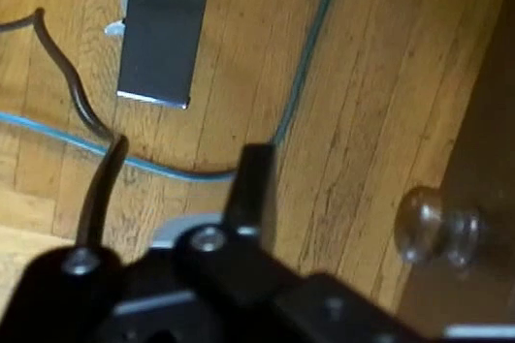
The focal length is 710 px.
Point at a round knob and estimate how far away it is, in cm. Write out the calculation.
Location: (437, 230)
Opposite edges: (435, 257), (440, 195)
Size in pixels = sqrt((440 - 435)^2 + (257 - 195)^2) = 62 px
Real size ≈ 2.1 cm
Distance = focal length * real size / size in pixels = 710 * 2.1 / 62 = 24.0 cm
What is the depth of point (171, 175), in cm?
88.5
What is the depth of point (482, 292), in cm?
22.2
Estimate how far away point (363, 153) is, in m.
0.88
